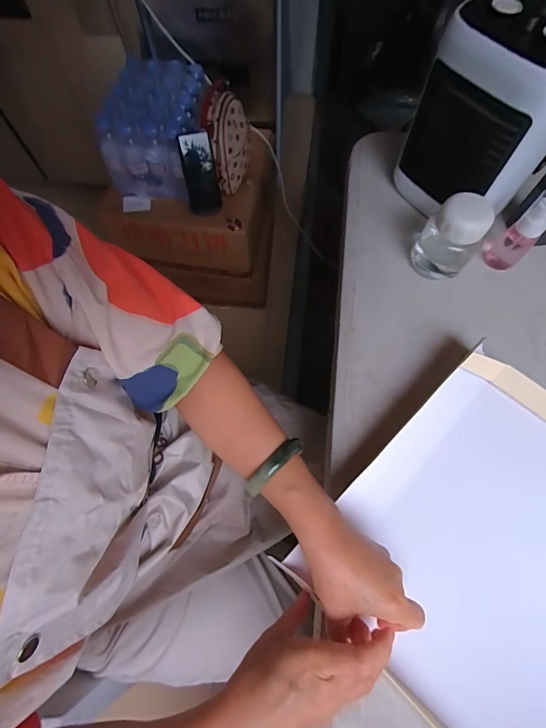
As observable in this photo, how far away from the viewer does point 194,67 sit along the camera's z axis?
0.945 meters

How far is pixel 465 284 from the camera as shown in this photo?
512mm

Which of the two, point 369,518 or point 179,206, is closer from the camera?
point 369,518

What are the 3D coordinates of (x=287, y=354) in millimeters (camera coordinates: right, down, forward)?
(66, -45, 1603)

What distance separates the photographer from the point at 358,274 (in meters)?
0.518

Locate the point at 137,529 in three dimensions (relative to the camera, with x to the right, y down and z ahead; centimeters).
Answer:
(-13.0, 16.0, 34.0)

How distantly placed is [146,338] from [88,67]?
1198 millimetres

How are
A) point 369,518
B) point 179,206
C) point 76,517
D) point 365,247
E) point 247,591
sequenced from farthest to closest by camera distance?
point 179,206
point 365,247
point 247,591
point 369,518
point 76,517

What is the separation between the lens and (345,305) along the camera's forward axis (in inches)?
19.51

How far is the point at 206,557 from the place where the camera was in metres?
0.480

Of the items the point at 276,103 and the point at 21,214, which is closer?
the point at 21,214

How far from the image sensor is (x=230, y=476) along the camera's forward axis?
511mm

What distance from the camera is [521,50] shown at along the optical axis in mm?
354

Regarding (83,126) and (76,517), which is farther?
(83,126)

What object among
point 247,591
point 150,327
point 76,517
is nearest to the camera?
point 76,517

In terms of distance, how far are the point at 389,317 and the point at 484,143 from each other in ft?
0.766

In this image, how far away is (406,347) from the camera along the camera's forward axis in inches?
18.49

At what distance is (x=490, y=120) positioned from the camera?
407 mm

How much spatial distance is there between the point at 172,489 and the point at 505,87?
1.871 feet

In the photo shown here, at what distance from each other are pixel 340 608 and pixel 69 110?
1.509 meters

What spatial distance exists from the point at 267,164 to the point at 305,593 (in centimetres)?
108.0

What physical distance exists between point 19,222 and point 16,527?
0.182 m

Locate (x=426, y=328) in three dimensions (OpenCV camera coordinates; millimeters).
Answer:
(211, -48, 482)
